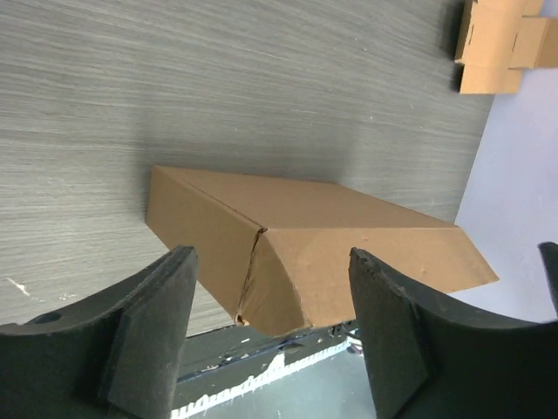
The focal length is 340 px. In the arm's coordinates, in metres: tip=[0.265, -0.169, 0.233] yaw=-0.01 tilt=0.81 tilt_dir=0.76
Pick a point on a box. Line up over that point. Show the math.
Box: at (274, 239)
Going straight down, the gripper lands at: (130, 166)
Error right in the image ≈ 0.026 m
Error up in the image ≈ -0.013 m
Image right, in the arm's axes = (cos(yaw), sin(yaw)) = (cos(-0.01), sin(-0.01)) = (1.000, -0.010)
Image up, in the arm's axes = (-sin(yaw), cos(yaw)) = (0.010, 1.000)
Move = error right × image right + error up × image up = 0.026 × (1.000, -0.010) + (-0.013) × (0.010, 1.000) = (0.026, -0.013) m
Goal = tip + move = (0.265, -0.169) + (0.026, -0.013) = (0.291, -0.182) m
Distance to move = √(0.026² + (-0.013)²) = 0.029 m
Lined up to begin with (within 0.02 m)? 0.029 ≥ 0.02, so no
